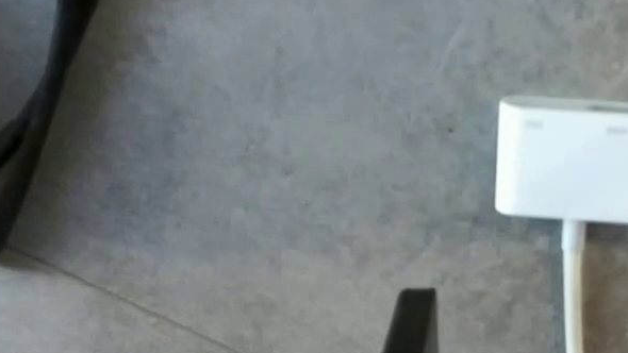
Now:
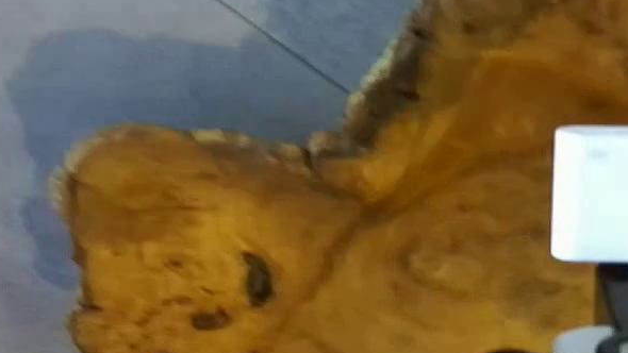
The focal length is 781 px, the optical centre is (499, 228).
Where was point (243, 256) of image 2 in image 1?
out of view
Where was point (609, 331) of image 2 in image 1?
on the gripper
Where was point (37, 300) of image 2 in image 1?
out of view
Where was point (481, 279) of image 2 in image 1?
out of view
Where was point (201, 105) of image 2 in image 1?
out of view
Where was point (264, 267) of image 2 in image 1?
out of view
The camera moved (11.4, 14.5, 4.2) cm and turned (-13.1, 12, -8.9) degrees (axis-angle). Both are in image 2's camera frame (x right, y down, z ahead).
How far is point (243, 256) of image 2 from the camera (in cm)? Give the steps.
In image 1: out of view, so can't triangulate
Estimated depth ≈ 26.7 cm
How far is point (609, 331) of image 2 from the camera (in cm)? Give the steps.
In image 1: it moves with the camera, so can't triangulate
Estimated depth ≈ 14.0 cm
